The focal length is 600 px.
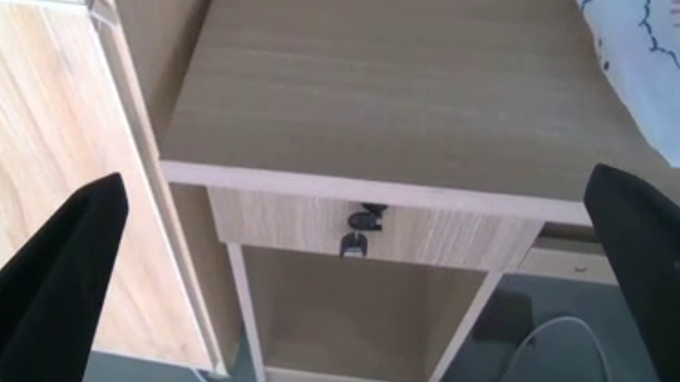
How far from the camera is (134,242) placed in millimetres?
668

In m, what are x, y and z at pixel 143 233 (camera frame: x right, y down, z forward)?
(-0.219, 0.047, 0.649)

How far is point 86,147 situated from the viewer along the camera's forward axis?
532mm

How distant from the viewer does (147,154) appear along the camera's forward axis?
0.543 metres

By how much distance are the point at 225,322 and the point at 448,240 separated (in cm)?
51.1

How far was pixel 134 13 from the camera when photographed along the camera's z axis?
457 millimetres

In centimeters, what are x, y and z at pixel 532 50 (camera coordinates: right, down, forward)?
(17.4, -12.8, 57.4)

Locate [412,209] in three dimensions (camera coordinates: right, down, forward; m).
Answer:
(0.058, 0.017, 0.517)

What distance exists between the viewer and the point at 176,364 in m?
1.011

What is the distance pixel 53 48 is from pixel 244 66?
159mm

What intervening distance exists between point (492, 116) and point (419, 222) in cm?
10.8

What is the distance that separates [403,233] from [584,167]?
158mm

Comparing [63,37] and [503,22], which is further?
[503,22]

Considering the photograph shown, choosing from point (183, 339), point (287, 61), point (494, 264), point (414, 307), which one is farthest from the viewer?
point (414, 307)

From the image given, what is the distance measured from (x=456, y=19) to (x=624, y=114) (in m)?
0.174

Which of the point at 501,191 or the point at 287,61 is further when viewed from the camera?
the point at 287,61

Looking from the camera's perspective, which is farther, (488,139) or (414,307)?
(414,307)

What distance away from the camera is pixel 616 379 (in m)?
1.138

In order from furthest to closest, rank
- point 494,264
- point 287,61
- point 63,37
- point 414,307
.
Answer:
point 414,307
point 494,264
point 287,61
point 63,37

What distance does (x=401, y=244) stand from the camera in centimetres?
56.9

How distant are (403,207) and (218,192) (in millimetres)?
160

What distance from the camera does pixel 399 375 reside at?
0.992m

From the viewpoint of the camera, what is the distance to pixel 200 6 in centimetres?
60.4
